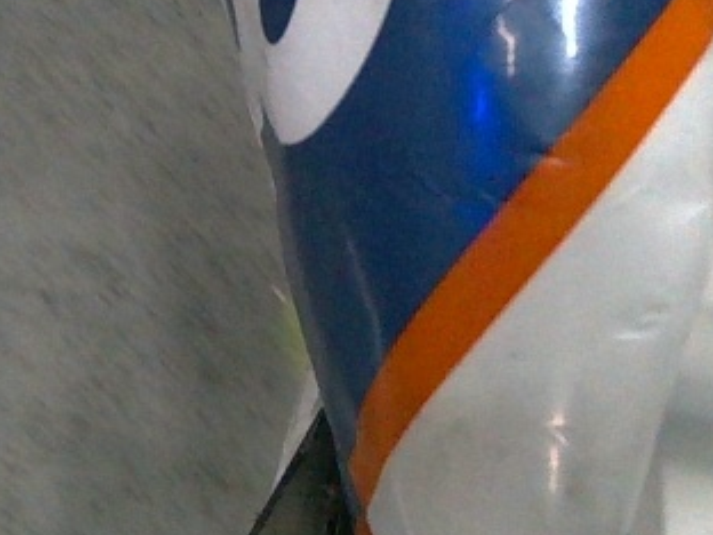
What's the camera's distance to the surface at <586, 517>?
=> 0.063 metres or so.
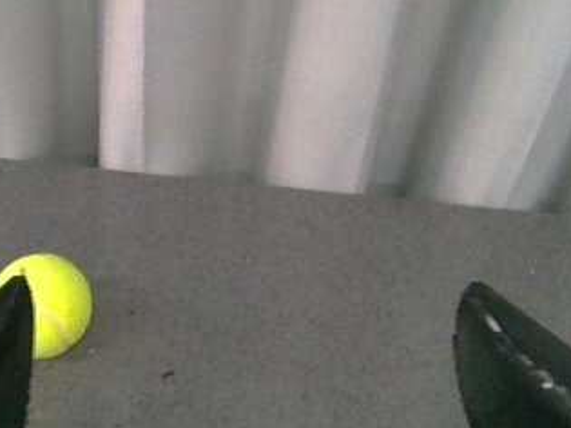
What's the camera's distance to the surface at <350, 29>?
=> 0.587 metres or so.
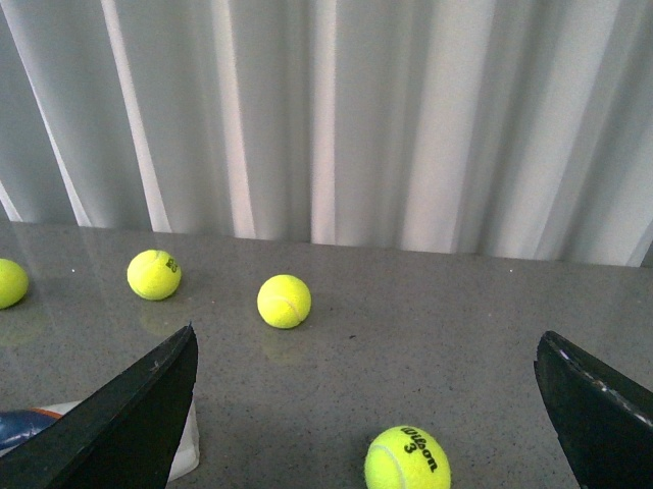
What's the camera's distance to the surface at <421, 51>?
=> 0.557 metres or so.
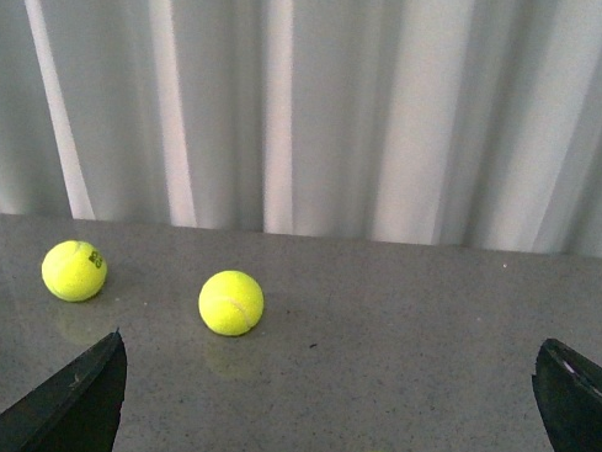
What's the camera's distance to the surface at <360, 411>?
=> 0.433 metres or so.
